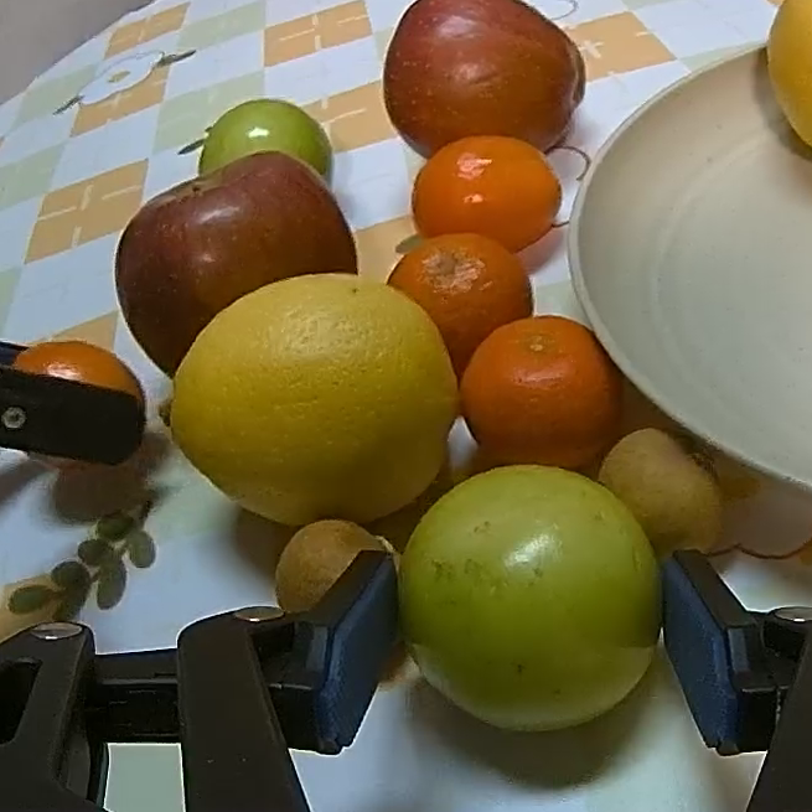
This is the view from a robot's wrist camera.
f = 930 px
**Question:** Suppose you stand behind the camera facing the same way. Which shoulder, right or left, is the dark red apple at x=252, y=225 closer to?
**Answer:** left

**Question:** After a quarter turn clockwise of the image, which of the yellow fruit at x=314, y=398 or the dark red apple lies closer to the left edge?
**Answer:** the yellow fruit

